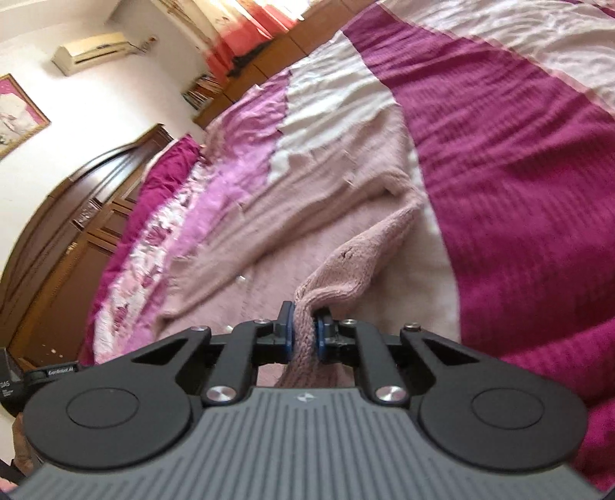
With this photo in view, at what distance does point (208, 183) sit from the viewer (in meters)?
1.015

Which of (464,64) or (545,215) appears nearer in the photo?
(545,215)

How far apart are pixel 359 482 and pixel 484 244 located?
164 mm

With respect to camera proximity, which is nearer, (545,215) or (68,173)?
(545,215)

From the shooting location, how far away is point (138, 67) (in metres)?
2.055

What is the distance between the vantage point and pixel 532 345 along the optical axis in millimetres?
107

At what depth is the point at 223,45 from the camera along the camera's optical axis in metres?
2.091

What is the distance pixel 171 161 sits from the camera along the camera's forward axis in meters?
1.321

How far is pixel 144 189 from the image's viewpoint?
1.196m

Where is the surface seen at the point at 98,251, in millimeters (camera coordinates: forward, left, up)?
(1111, 999, -54)

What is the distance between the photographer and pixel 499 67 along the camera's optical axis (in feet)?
0.771

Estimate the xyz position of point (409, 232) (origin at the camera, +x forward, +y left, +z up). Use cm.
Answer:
(20.3, -7.6, 0.6)

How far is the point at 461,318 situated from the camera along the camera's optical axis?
0.478 feet

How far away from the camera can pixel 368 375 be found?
6.4 centimetres

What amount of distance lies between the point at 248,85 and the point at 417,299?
251.3cm

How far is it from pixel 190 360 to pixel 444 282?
0.508ft

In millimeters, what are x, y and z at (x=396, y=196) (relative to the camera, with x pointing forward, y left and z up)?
(235, -76, 38)

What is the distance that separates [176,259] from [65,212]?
3.839 feet

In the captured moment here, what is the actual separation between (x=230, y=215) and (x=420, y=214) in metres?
0.409

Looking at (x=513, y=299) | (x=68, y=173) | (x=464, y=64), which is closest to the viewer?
(x=513, y=299)

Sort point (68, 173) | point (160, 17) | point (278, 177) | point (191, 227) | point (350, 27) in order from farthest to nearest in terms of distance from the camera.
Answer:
1. point (160, 17)
2. point (68, 173)
3. point (350, 27)
4. point (191, 227)
5. point (278, 177)

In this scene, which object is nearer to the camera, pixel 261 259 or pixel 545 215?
pixel 545 215

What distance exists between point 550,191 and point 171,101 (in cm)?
289.0
